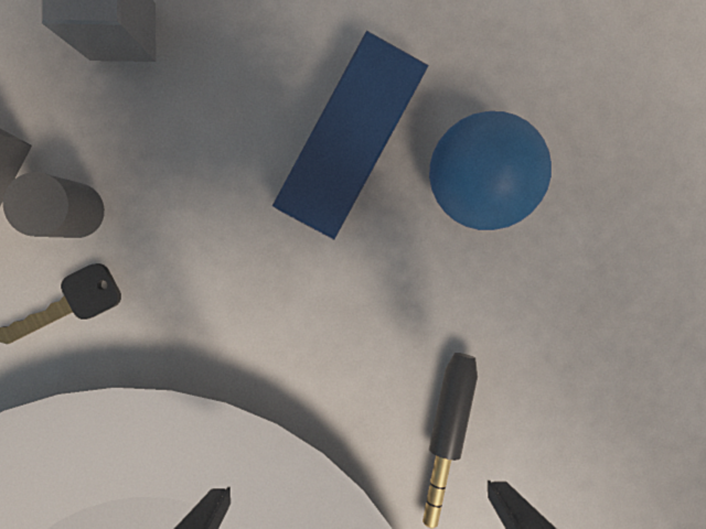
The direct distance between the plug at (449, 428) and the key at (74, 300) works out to 15.6 centimetres.
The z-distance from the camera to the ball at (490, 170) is 16.6 centimetres.
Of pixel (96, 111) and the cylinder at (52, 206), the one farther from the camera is pixel (96, 111).
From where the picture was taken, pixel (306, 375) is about 20.8 centimetres away.
